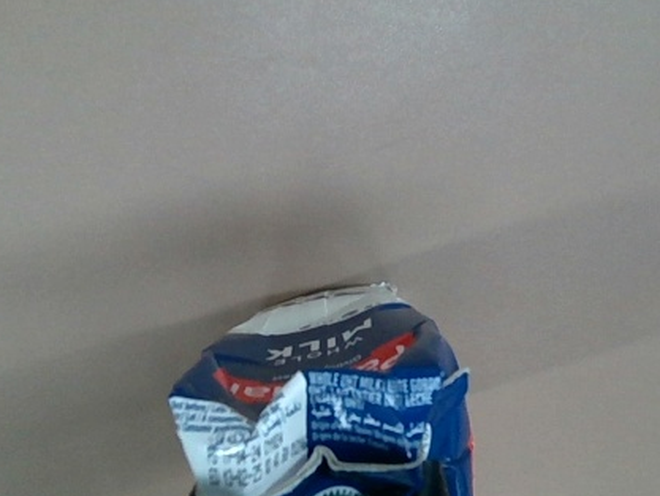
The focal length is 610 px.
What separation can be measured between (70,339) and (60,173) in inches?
3.19

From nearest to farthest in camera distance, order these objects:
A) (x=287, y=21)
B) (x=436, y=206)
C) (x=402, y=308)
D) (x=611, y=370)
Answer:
1. (x=402, y=308)
2. (x=287, y=21)
3. (x=436, y=206)
4. (x=611, y=370)

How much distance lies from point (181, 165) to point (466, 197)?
137 millimetres

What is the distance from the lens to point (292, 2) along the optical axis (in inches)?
10.91

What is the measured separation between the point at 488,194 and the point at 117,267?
183mm

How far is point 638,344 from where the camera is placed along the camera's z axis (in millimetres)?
319

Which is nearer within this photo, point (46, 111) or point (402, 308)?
point (402, 308)

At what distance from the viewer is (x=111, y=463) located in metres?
0.32

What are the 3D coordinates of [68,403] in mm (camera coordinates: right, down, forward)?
(-131, 78, 312)

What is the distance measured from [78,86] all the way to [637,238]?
280 mm

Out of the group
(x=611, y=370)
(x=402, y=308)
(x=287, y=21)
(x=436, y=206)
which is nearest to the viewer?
(x=402, y=308)

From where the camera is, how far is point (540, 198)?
300mm

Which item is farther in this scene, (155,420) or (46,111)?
(155,420)

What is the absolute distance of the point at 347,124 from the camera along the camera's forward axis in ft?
0.95

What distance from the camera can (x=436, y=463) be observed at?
0.475ft

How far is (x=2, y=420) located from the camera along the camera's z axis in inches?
12.30

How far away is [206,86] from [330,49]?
0.06 metres

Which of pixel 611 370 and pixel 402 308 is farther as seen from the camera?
pixel 611 370

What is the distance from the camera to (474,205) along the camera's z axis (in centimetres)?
29.9

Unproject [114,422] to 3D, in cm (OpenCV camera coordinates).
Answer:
(-11.0, 8.9, 31.5)

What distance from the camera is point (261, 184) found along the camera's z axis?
293mm

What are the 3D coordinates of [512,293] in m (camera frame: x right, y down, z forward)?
(0.094, 0.024, 0.310)

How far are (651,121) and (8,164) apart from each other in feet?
1.00
